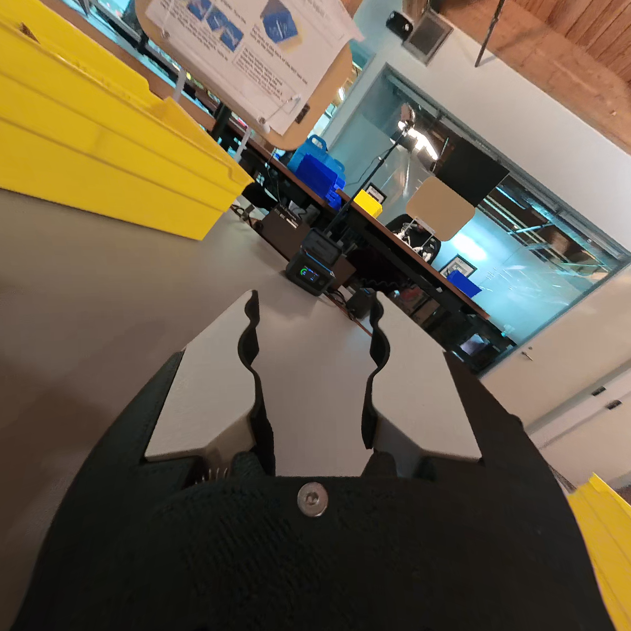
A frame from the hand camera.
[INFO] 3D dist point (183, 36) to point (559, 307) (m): 4.44
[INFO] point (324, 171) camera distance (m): 1.76
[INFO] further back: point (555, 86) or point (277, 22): point (555, 86)
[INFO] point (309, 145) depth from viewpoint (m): 2.00
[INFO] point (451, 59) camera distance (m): 3.10
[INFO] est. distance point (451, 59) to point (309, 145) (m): 2.61
